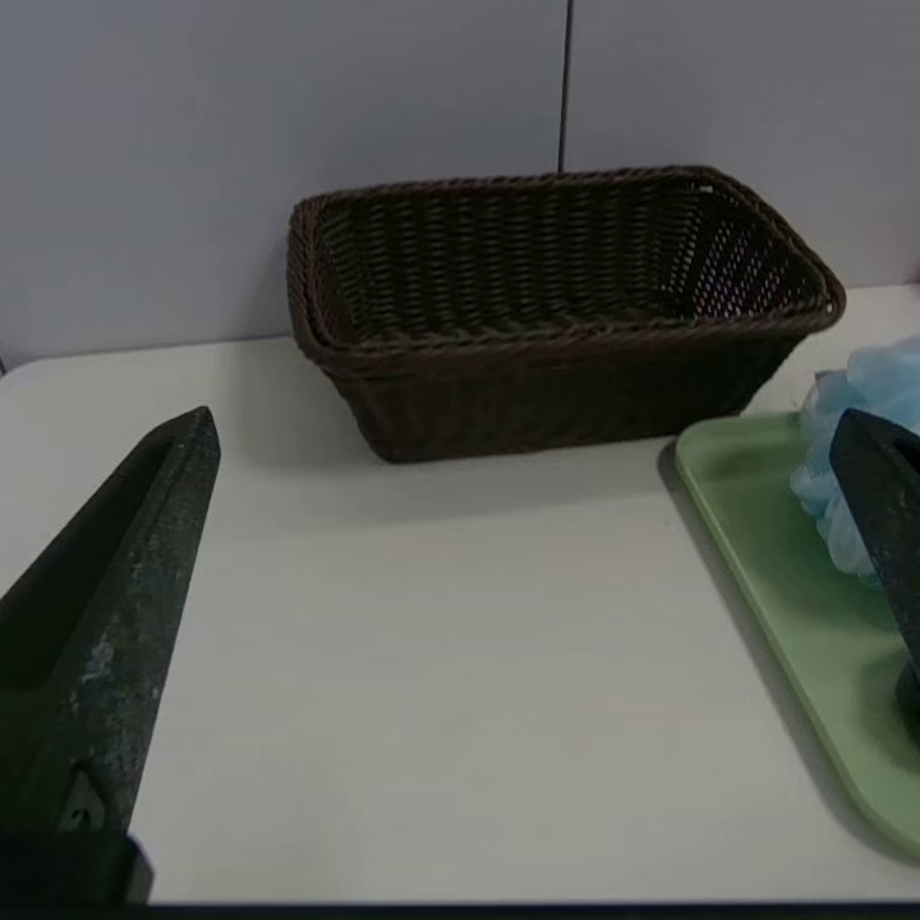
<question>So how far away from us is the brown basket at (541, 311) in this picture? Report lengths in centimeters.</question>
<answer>59.9 centimetres</answer>
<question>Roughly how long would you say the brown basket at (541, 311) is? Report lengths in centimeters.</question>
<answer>29.0 centimetres</answer>
